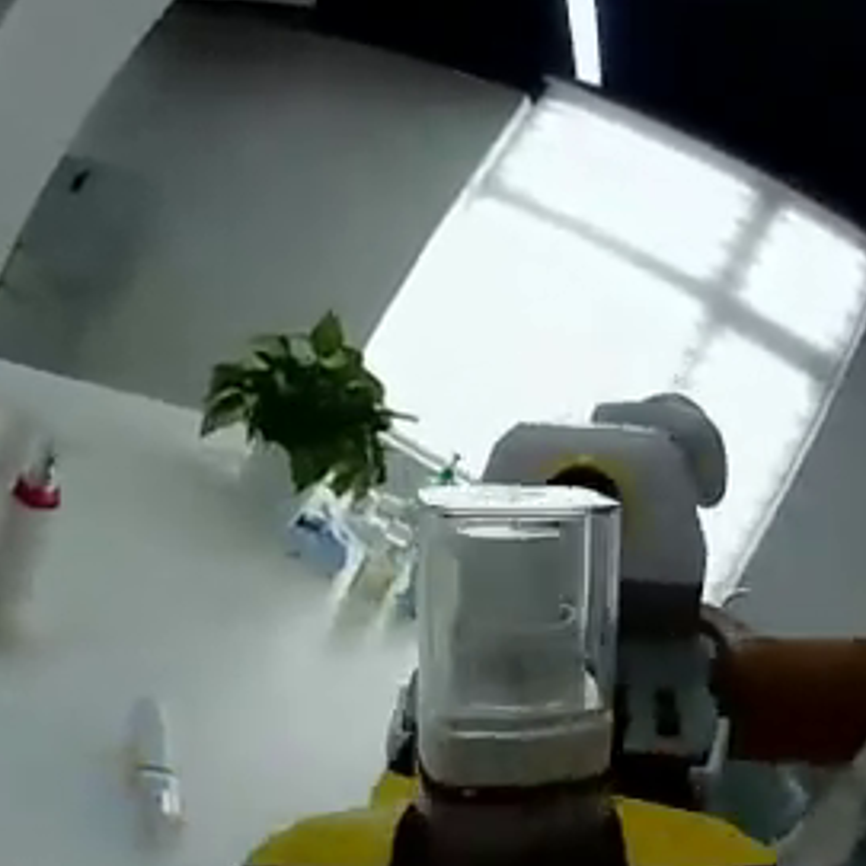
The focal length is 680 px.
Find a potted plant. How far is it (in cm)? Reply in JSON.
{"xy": [301, 397], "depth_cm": 116.7}
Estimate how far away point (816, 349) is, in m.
2.540
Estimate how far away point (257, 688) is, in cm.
60.7
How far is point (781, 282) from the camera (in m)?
2.563
